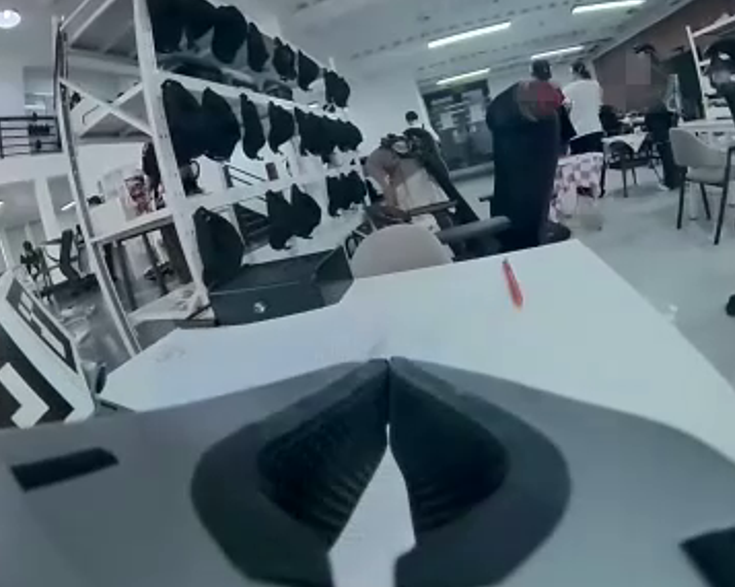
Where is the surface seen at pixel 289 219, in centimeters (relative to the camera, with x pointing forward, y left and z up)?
(126.1, 33.2, 30.1)

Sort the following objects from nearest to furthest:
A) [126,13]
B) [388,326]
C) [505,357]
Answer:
[505,357] → [388,326] → [126,13]

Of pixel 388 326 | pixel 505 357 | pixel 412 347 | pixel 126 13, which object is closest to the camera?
pixel 505 357

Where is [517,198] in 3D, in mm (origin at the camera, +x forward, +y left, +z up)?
(972, -526, 312)

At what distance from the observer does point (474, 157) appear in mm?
3804

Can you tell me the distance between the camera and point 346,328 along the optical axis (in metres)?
0.453

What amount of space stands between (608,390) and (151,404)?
508mm

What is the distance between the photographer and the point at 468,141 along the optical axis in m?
3.730

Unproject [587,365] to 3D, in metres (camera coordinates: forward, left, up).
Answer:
(0.246, -0.192, -0.073)

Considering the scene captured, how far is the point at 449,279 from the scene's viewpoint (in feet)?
1.647

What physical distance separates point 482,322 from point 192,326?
1.807 feet

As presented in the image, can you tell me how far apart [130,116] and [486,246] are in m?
1.196

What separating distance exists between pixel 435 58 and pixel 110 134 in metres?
3.990

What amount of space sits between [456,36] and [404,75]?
904mm

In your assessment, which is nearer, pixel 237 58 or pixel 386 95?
pixel 237 58

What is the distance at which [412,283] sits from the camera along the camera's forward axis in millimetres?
536

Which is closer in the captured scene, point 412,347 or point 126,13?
point 412,347

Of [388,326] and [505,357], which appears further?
[388,326]

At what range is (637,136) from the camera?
2267mm

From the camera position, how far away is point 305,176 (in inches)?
60.62

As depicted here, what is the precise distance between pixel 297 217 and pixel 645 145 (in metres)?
3.610

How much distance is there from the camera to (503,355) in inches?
11.90

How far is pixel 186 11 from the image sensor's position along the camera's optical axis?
0.666m
